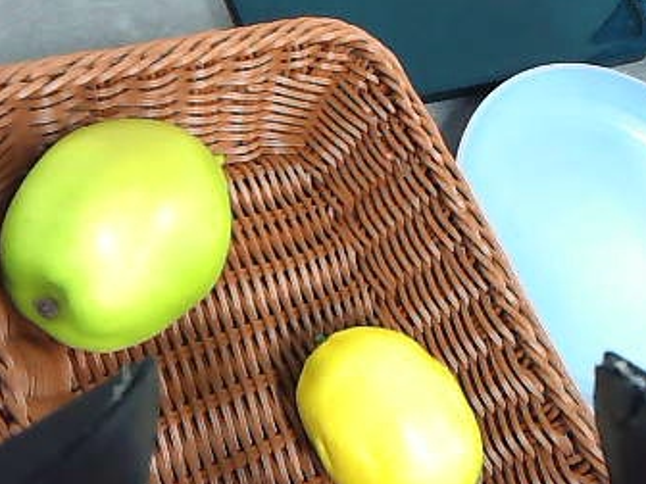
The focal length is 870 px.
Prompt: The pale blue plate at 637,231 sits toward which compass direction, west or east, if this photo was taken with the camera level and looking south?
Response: west

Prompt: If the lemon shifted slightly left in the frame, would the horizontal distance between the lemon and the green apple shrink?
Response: yes

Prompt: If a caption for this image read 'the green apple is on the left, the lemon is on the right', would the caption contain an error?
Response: no

